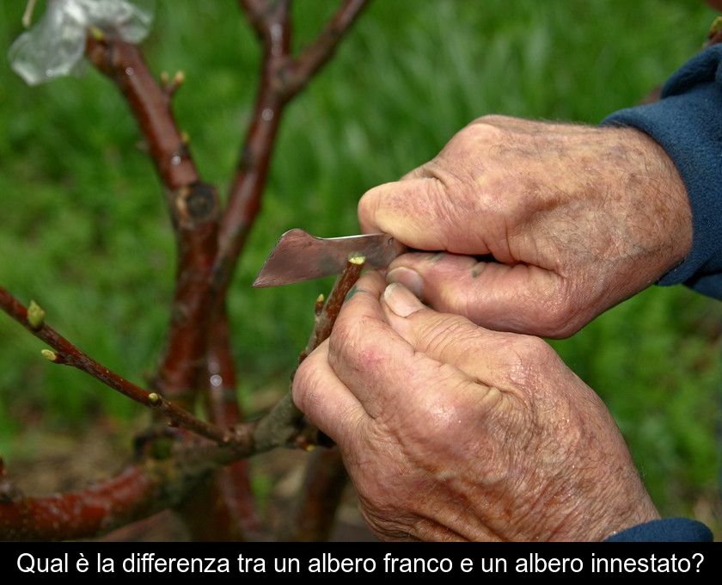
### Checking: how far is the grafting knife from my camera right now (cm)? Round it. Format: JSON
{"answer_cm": 42}

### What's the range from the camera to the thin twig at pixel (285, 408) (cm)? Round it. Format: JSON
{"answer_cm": 43}

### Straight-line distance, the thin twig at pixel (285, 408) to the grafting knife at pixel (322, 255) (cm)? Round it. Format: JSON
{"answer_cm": 6}

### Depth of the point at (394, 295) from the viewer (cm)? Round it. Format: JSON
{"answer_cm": 43}

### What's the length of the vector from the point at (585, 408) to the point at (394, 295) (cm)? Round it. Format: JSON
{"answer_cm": 8}

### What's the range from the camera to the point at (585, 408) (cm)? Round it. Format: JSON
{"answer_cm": 40}

